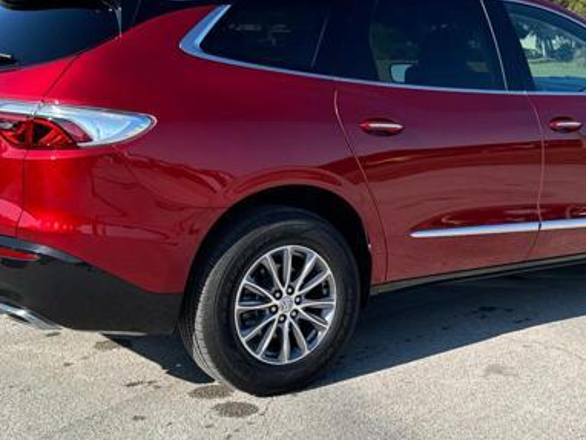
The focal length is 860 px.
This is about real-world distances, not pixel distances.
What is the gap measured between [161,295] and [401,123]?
54.3 inches

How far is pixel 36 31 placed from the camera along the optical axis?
12.4 ft

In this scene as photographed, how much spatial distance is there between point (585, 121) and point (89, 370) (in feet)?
9.68

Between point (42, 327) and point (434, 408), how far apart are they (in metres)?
1.72

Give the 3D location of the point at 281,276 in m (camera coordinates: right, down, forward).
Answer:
(-0.05, 0.26, 3.89)

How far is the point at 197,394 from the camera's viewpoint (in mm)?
3930

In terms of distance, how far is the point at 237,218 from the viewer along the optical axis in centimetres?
374

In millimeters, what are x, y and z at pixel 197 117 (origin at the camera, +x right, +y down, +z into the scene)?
(-389, -419, 3528)

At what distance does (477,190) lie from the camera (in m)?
4.33

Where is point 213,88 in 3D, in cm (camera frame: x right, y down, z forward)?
(-33, -55, 360)

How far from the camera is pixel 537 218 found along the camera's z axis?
4.60 meters

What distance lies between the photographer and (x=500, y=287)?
5.63 m

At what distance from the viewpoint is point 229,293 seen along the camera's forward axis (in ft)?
12.2

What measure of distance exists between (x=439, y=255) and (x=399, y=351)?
561 mm

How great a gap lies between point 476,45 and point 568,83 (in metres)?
0.74

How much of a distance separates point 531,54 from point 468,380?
188cm

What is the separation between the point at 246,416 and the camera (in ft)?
12.2

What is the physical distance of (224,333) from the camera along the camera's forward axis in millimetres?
3745

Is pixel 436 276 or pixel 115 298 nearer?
pixel 115 298

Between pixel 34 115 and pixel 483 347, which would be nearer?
pixel 34 115

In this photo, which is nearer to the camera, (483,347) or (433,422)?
(433,422)
